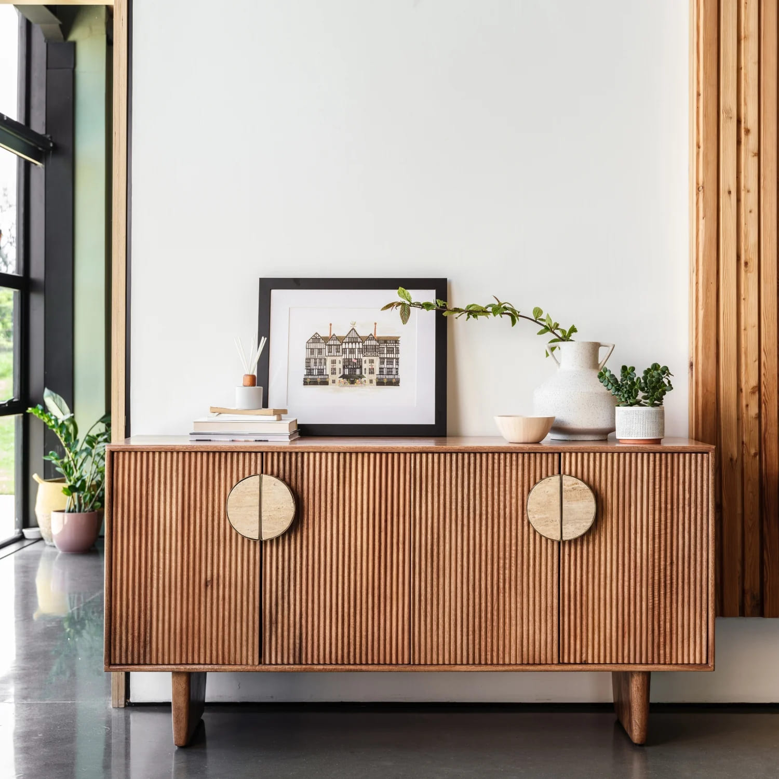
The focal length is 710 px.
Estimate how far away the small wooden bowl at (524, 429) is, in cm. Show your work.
Opposite edges: (494, 419), (554, 419)
Real size ≈ 17.7 cm
Size in pixels = 554 − 494 = 60 px
Distance from the camera = focal length × real size ÷ size in pixels = 710 × 17.7 ÷ 60 = 209.4 cm
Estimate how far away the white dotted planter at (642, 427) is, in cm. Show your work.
Opposite edges: (615, 424), (664, 424)
Real size ≈ 14.3 cm
Size in pixels = 664 − 615 = 49 px
Distance from the camera = focal length × real size ÷ size in pixels = 710 × 14.3 ÷ 49 = 207.2 cm
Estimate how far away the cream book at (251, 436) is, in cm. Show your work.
Opposite edges: (189, 437), (299, 435)
Real size ≈ 32.7 cm
Size in pixels = √((299 − 189)² + (437 − 435)²) = 110 px
Distance from the camera = focal length × real size ÷ size in pixels = 710 × 32.7 ÷ 110 = 211.1 cm
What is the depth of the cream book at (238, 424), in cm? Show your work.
Opposite edges: (193, 424), (296, 424)
Real size ≈ 31.1 cm
Size in pixels = 296 − 193 = 103 px
Distance from the camera = focal length × real size ÷ size in pixels = 710 × 31.1 ÷ 103 = 214.4 cm
